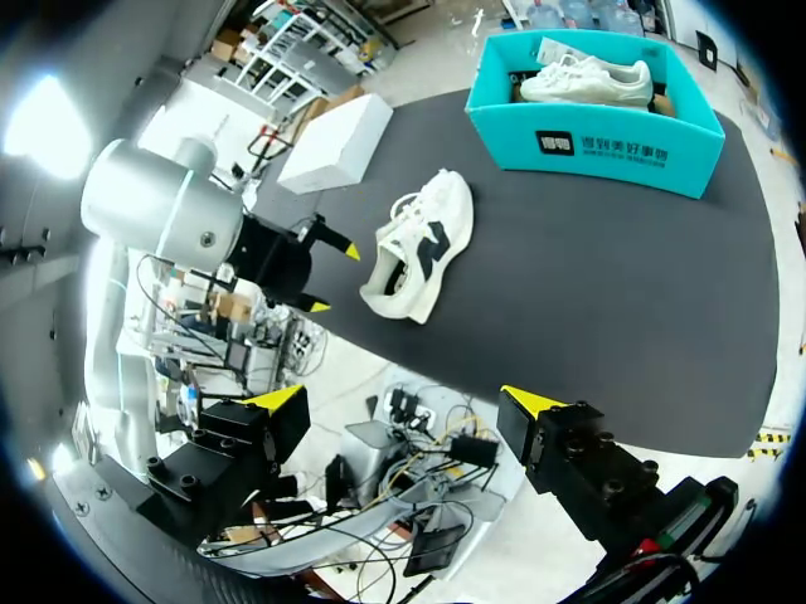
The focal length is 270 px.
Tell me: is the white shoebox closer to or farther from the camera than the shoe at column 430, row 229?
farther
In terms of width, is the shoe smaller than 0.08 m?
nope
